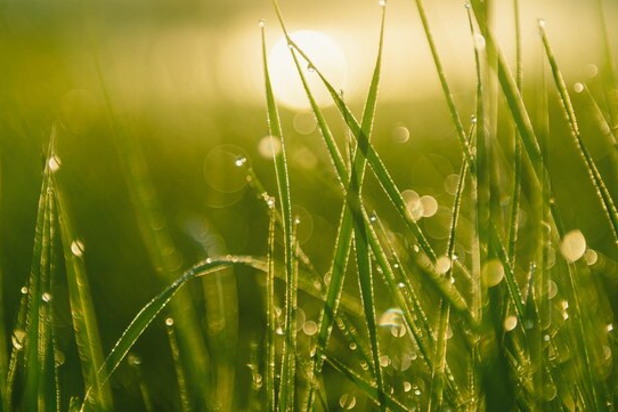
The green grass blade @ x=161, y=249 — depth, in cm? Return JSON. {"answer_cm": 30.0}
What is the Euclidean distance between the green grass blade @ x=161, y=249 and the surface at x=367, y=245, in cm? Return JSON. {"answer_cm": 5.1}
What's the depth to the surface at x=39, y=283, in cm? Return JSON. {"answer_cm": 29.2}
Checking: how far is the surface at x=76, y=288 from the surface at x=575, y=328, in cm? Return JSON. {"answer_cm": 12.3}
camera to the surface at x=76, y=288 distance pls
Answer in cm. Return JSON. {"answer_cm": 30.6}
What's the distance to the surface at x=575, y=328 from the camera position, in cm? Return JSON. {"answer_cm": 30.4}
Camera-to-surface at x=367, y=245 range, in cm? Return JSON. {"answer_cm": 28.7}
